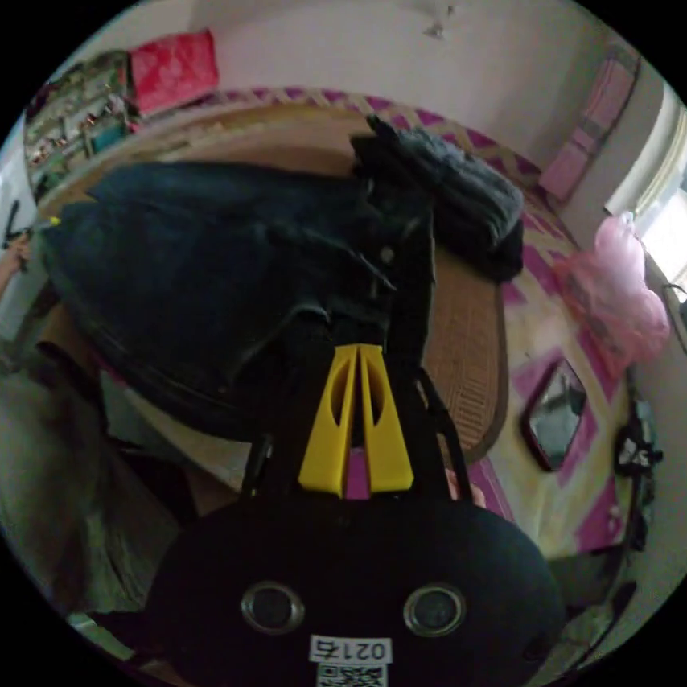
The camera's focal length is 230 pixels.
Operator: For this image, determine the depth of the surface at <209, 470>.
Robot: 19.0 cm
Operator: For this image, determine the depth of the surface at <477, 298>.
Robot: 33.4 cm
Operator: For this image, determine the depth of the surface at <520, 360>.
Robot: 28.6 cm
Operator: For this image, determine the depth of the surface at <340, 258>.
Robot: 27.1 cm
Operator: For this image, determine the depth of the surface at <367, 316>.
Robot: 24.3 cm
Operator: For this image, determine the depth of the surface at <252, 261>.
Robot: 26.6 cm
